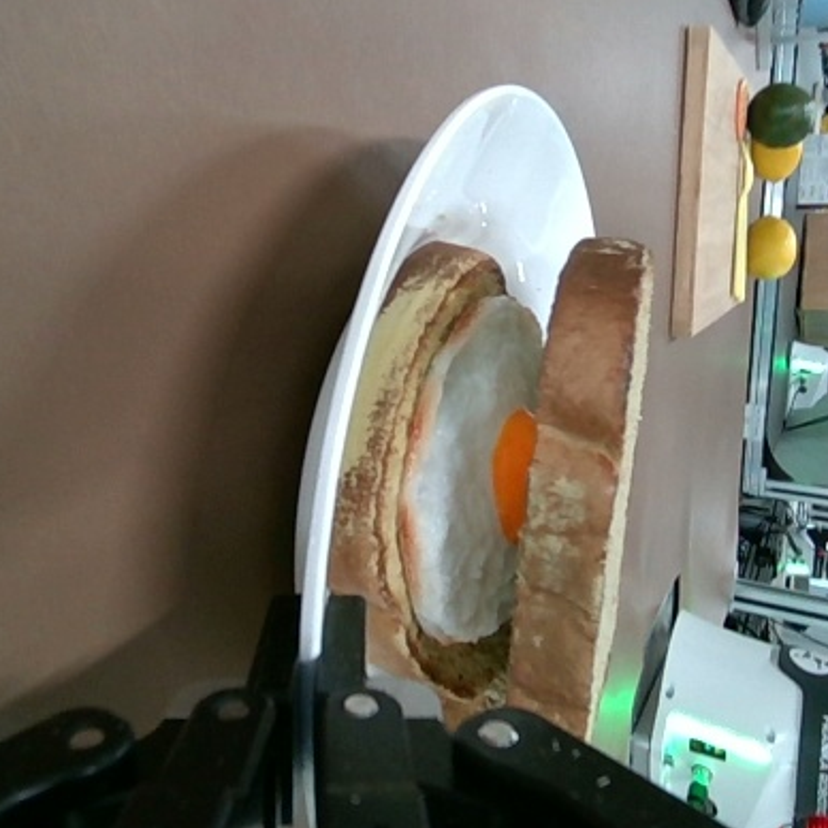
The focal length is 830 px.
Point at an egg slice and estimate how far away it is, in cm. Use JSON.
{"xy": [457, 551], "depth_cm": 18.1}
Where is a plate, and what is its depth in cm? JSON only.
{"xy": [496, 184], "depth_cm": 22.7}
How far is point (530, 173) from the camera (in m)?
0.236
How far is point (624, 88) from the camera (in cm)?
46.2
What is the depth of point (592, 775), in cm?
10.0
